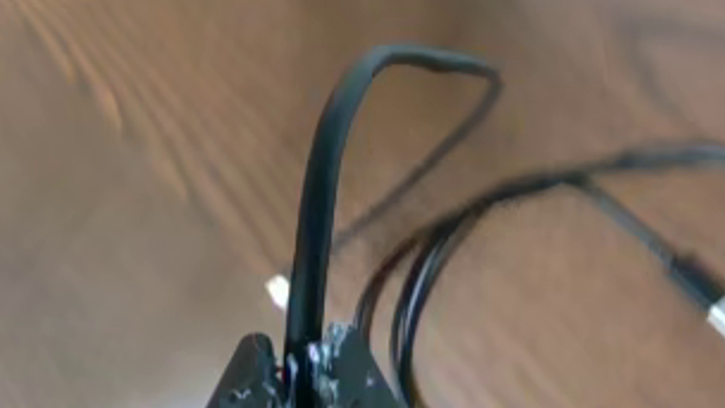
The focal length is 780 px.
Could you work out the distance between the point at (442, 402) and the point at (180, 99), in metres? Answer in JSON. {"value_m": 0.250}
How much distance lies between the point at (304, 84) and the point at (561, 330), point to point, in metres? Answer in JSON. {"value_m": 0.207}
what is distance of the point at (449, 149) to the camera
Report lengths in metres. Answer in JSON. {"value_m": 0.451}
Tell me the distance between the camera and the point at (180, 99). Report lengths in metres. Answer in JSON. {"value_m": 0.502}
